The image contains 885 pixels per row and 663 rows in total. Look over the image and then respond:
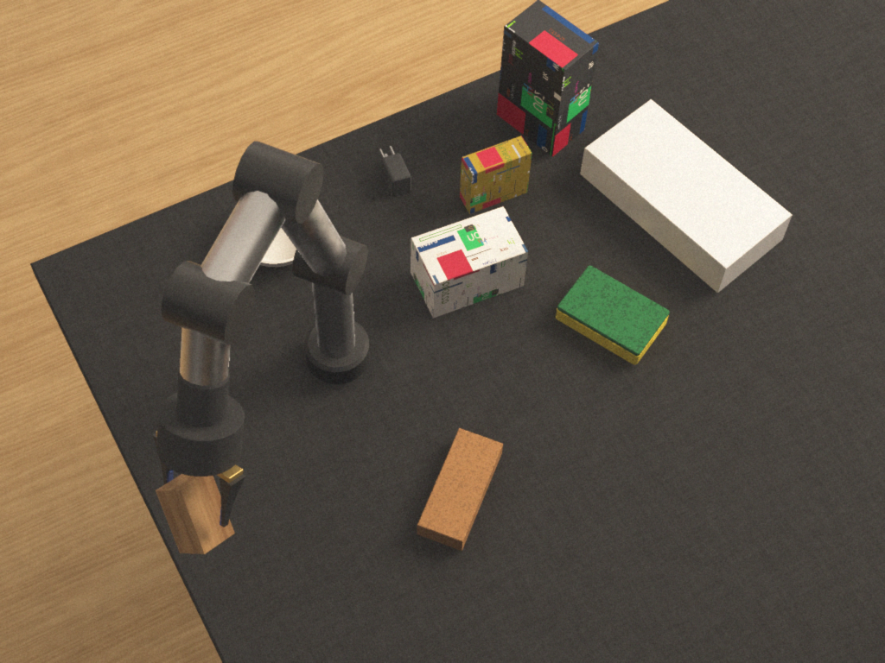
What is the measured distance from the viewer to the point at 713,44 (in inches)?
74.09

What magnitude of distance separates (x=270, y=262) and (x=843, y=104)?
0.740 meters

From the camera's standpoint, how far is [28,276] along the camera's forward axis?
2.758 metres

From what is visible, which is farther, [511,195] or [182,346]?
[511,195]

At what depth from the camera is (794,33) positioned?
189.5 centimetres

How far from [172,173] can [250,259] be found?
1.731 metres

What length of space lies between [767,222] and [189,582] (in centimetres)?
75.1

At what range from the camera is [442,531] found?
1.508 m

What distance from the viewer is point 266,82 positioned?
3.007 metres

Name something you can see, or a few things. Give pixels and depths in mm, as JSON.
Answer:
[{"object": "box", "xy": [684, 195], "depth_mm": 1697}]

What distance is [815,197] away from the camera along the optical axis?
69.42 inches

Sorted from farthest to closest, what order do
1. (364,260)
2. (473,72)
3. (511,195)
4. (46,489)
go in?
1. (473,72)
2. (46,489)
3. (511,195)
4. (364,260)

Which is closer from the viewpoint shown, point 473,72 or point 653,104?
point 653,104

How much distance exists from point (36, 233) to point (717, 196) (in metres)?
1.552

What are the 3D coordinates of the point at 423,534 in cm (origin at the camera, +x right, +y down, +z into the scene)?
(-1.9, 21.0, 152.6)

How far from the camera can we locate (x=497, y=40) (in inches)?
121.18

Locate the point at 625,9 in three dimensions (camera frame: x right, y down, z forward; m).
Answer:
(0.386, -0.681, 3.130)

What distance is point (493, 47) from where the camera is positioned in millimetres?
3067
